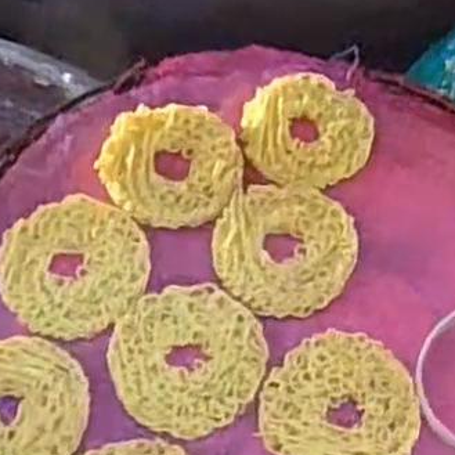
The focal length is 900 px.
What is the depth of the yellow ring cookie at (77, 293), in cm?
49.3
